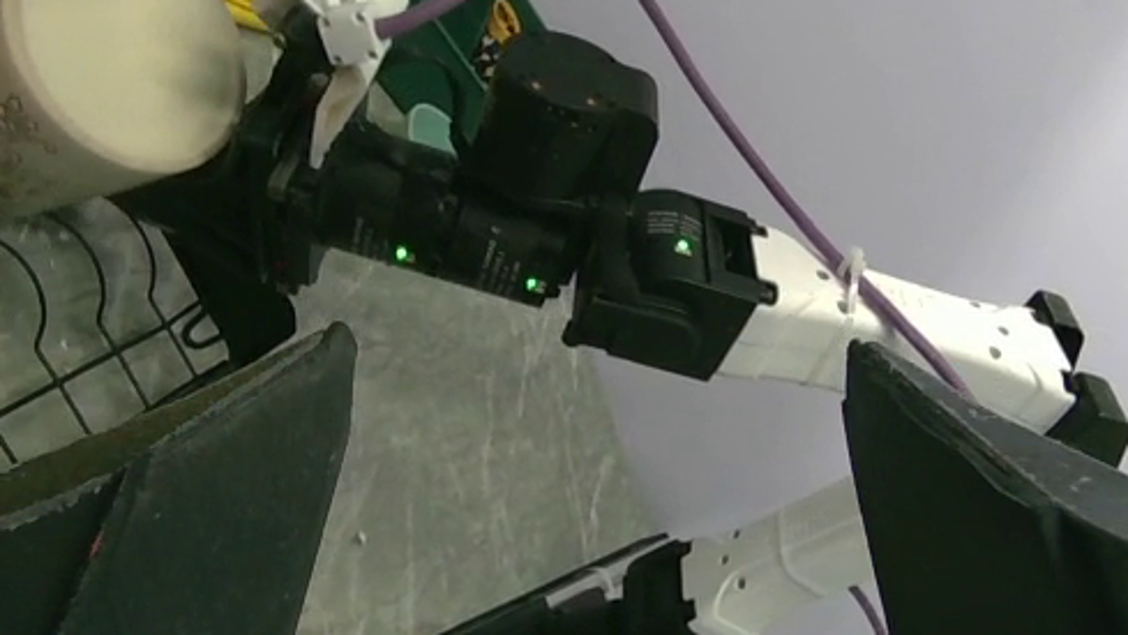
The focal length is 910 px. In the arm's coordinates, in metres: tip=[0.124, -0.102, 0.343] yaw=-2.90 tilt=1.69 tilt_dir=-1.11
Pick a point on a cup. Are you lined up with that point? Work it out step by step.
Cup: pixel (70, 63)
Where the gripper would land, going straight down: left of the picture
Error right in the picture ≈ -0.067 m (measured parallel to the ground, though from here the point appears right of the landing spot)
Error up in the picture ≈ 0.188 m
Picture right, in the arm's axes = (cos(yaw), sin(yaw)) = (cos(-2.90), sin(-2.90)) = (-0.971, -0.239)
Picture up, in the arm's axes = (-sin(yaw), cos(yaw)) = (0.239, -0.971)
Move = error right · picture right + error up · picture up = -0.067 · (-0.971, -0.239) + 0.188 · (0.239, -0.971) = (0.110, -0.167) m
Target = tip + move = (0.124, -0.102) + (0.110, -0.167) = (0.234, -0.269) m
Distance to move = √(0.110² + (-0.167)²) = 0.200 m
Lined up (within 0.02 m)? 0.200 ≥ 0.02, so no
